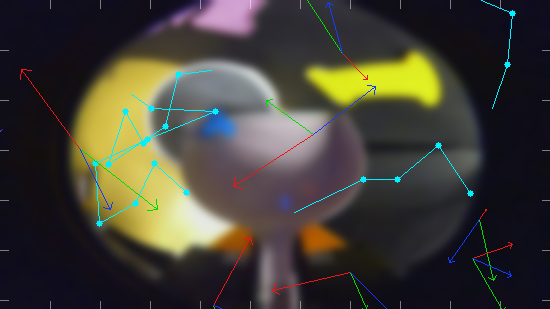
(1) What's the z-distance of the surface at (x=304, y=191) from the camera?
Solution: roughly 15.7 centimeters
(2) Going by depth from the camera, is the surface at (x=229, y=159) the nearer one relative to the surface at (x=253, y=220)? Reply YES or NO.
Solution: NO
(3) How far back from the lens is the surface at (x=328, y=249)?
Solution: roughly 6.6 centimeters
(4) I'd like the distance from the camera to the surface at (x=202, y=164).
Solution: roughly 15.4 centimeters
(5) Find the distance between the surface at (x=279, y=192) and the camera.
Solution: roughly 15.9 centimeters
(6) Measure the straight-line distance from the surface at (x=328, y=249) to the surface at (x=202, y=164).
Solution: roughly 16.4 centimeters
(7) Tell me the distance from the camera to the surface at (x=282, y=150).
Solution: roughly 17.0 centimeters
